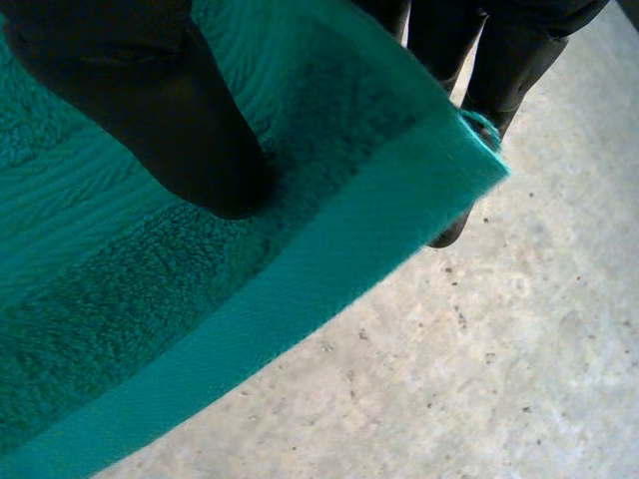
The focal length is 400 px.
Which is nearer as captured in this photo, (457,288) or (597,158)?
(457,288)

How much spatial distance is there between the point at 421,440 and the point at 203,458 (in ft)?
0.967

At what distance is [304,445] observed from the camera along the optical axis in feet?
1.614

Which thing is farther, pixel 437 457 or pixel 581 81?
pixel 581 81

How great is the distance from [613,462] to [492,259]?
38.4 cm

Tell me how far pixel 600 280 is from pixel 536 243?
159 mm

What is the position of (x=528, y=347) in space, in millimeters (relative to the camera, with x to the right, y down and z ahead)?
(351, 185, 645)

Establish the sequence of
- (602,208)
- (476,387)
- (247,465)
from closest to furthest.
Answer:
(247,465)
(476,387)
(602,208)

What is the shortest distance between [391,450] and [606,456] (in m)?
0.399

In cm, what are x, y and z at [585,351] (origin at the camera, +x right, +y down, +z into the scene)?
(47.3, 20.3, 68.3)

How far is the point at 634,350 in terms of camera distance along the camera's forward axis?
0.721 meters

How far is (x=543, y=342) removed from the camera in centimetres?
65.8

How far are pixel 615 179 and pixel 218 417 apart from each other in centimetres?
89.1

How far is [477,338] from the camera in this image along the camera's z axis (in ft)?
2.023

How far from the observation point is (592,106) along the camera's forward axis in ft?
2.788

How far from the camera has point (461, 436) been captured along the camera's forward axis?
56.7 cm

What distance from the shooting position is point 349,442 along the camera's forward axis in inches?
20.15

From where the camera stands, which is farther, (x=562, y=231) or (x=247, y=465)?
(x=562, y=231)

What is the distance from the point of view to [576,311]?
0.699m

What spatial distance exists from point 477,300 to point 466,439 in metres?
0.207

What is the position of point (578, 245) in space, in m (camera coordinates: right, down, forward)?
(0.497, 0.018, 0.738)

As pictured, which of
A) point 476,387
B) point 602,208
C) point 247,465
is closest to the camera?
point 247,465

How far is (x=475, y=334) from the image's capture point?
61.7 cm
